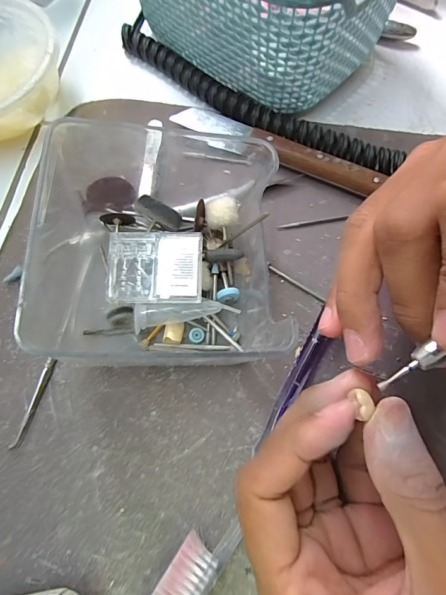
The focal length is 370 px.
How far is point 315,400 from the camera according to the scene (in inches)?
5.49

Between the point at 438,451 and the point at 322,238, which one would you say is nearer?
the point at 438,451

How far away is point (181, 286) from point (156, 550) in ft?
0.379

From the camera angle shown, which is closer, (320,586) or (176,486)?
(320,586)

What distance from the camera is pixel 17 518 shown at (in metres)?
0.170

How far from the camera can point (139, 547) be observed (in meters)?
0.167

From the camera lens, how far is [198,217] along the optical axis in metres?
0.191

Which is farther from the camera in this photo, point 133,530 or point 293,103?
point 293,103

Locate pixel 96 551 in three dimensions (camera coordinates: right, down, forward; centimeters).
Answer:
(-5.6, 11.0, 16.7)

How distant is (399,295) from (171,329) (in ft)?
0.327

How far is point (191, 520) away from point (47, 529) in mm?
65

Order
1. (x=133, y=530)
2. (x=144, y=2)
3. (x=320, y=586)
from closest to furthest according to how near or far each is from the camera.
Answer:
(x=320, y=586) < (x=133, y=530) < (x=144, y=2)

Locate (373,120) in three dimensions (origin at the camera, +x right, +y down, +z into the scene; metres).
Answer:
(0.098, -0.117, 0.238)

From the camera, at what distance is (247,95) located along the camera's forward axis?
22.7 centimetres

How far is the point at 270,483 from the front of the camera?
0.125 meters

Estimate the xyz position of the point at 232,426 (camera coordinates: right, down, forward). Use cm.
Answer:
(0.4, 6.1, 18.1)

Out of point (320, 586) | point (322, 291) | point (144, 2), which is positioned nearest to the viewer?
point (320, 586)

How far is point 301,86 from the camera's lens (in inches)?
8.21

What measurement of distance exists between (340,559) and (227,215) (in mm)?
149

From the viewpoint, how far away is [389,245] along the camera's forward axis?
0.387ft

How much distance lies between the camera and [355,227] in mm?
133

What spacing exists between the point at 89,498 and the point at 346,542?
11.1cm

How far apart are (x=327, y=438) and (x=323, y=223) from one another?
12.8cm
